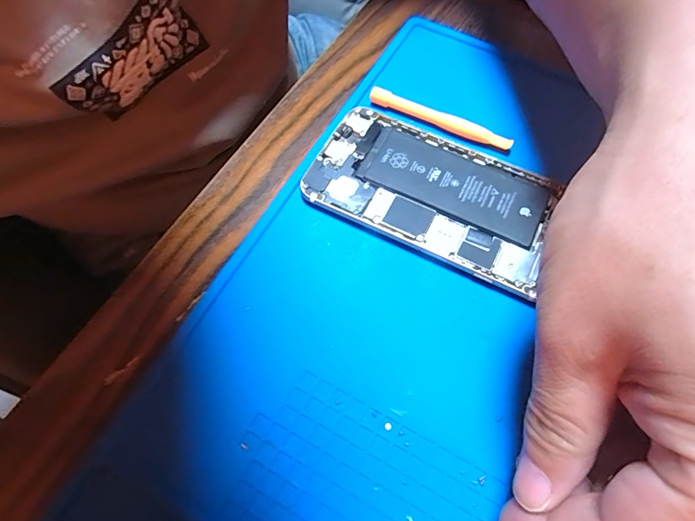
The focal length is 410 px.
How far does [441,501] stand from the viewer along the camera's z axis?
0.16 meters

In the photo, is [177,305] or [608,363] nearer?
[608,363]

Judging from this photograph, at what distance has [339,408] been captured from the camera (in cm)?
17.5

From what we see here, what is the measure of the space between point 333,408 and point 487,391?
0.07 m

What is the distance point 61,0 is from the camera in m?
0.21

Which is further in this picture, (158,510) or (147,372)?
(147,372)

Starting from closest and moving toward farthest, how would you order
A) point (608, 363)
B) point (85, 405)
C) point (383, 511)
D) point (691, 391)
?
1. point (691, 391)
2. point (608, 363)
3. point (383, 511)
4. point (85, 405)

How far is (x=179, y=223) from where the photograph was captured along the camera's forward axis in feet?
0.71

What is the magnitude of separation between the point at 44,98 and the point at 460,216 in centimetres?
22.2

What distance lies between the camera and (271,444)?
171mm

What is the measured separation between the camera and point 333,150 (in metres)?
0.22

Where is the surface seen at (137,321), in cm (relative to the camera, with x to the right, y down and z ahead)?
(-9.5, 2.8, 19.8)

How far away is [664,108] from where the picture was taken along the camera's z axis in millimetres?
96

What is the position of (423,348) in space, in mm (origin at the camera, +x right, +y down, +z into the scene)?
(35, 40, 183)

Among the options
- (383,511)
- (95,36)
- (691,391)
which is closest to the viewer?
(691,391)

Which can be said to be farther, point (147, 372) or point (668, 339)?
point (147, 372)

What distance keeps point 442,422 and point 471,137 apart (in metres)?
0.15

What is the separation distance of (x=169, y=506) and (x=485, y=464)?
123 mm

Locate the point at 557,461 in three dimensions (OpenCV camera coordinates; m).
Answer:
(0.063, 0.060, 0.118)

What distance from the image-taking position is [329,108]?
0.24 metres

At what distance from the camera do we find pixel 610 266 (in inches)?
3.72

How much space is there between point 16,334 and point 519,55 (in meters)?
0.49

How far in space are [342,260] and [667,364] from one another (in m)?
0.14
